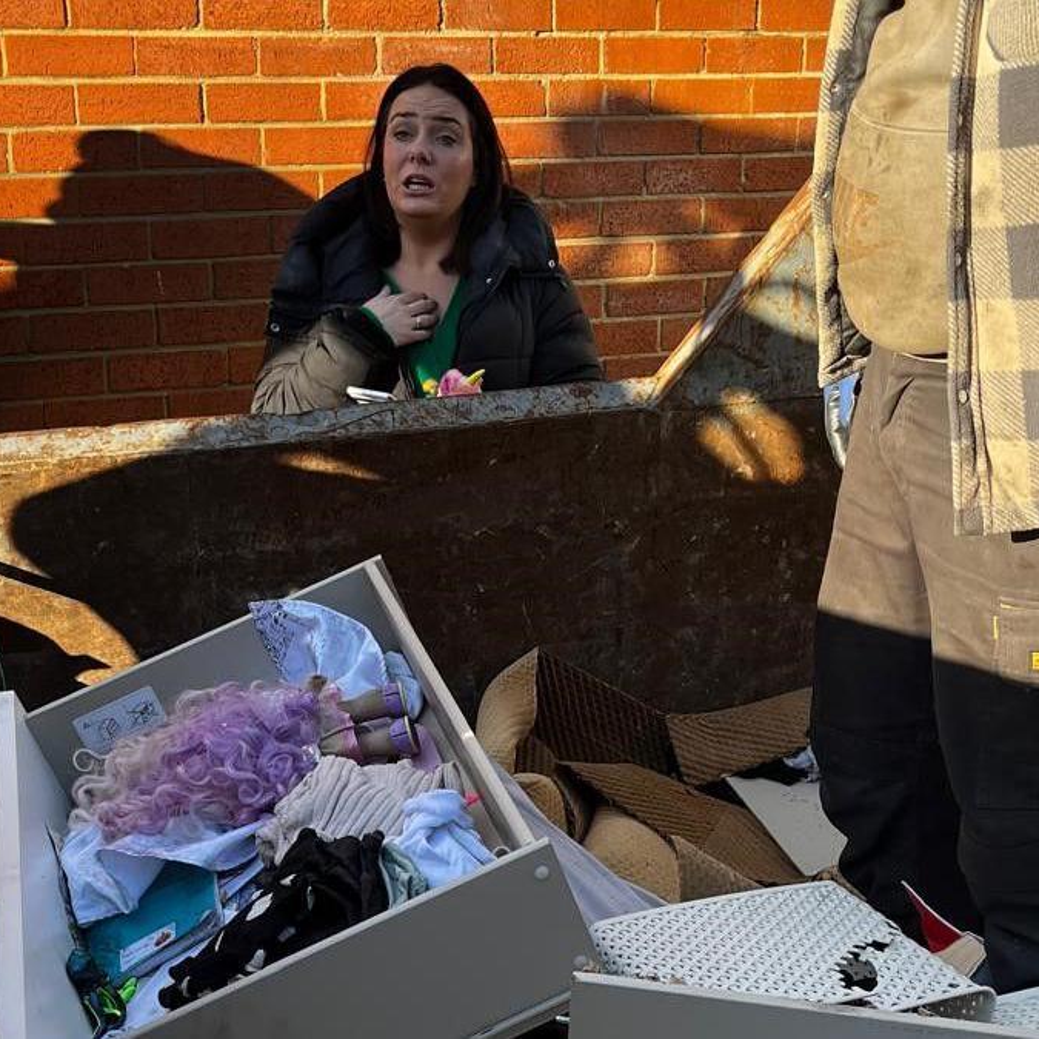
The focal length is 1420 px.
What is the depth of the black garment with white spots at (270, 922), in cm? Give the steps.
Edges: (158, 994), (387, 882)
Actual span ≈ 31.7 cm
Span in the image = √((387 − 158)² + (994 − 882)²) = 255 px
Distance = focal length × actual span / span in the image = 1420 × 31.7 / 255 = 176.5 cm
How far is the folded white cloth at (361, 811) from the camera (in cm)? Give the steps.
Edges: (257, 833), (464, 790)
Actual span ≈ 30.8 cm
Span in the image = √((464 − 257)² + (833 − 790)²) = 211 px
Distance = focal length × actual span / span in the image = 1420 × 30.8 / 211 = 207.3 cm
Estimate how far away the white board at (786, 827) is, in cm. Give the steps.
Edges: (736, 777), (816, 875)
Actual span ≈ 29.4 cm
Span in the image = √((816 − 736)² + (875 − 777)²) = 127 px
Distance = focal length × actual span / span in the image = 1420 × 29.4 / 127 = 328.7 cm
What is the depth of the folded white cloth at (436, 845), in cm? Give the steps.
Edges: (410, 798), (458, 882)
Actual span ≈ 12.7 cm
Span in the image = √((458 − 410)² + (882 − 798)²) = 97 px
Distance = focal length × actual span / span in the image = 1420 × 12.7 / 97 = 185.9 cm
